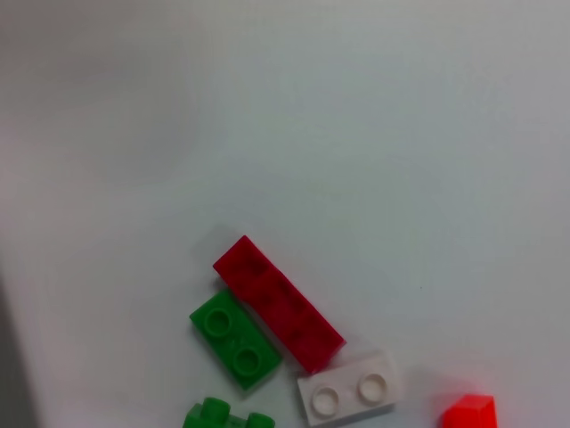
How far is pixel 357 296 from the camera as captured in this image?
7.20 inches

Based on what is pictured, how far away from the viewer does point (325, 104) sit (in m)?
0.188

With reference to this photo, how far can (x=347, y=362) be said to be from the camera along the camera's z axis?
7.12 inches

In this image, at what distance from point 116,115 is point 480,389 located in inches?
6.05

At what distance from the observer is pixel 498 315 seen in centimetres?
18.1

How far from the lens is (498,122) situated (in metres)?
0.185

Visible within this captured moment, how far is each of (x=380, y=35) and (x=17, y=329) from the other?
6.26 inches

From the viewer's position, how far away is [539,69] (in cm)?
18.6

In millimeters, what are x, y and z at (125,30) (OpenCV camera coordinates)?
(-54, -65, 192)

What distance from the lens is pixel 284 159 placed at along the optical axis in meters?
0.187

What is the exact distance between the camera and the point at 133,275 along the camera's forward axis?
0.187 m

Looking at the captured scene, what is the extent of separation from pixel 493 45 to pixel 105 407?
180 mm

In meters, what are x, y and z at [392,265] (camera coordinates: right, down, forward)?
(0.038, 0.016, 0.183)

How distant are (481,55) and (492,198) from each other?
0.160ft

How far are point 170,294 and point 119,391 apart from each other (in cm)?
3.6

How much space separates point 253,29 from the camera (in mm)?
190

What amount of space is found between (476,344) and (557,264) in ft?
0.123

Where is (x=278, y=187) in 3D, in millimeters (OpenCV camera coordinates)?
(0, -10, 186)
